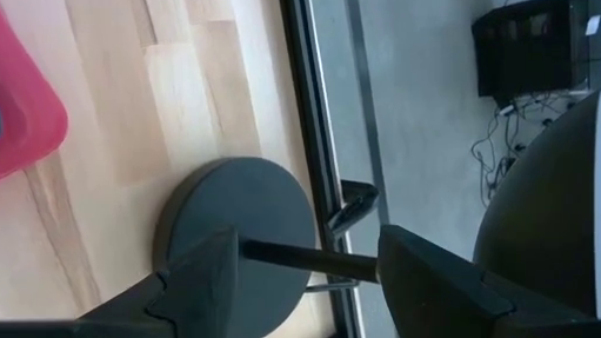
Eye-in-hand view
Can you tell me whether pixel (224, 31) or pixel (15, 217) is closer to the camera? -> pixel (15, 217)
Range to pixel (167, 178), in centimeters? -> 29.6
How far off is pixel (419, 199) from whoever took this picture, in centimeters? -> 208.1
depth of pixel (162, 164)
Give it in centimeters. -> 29.3
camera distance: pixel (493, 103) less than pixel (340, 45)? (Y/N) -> N
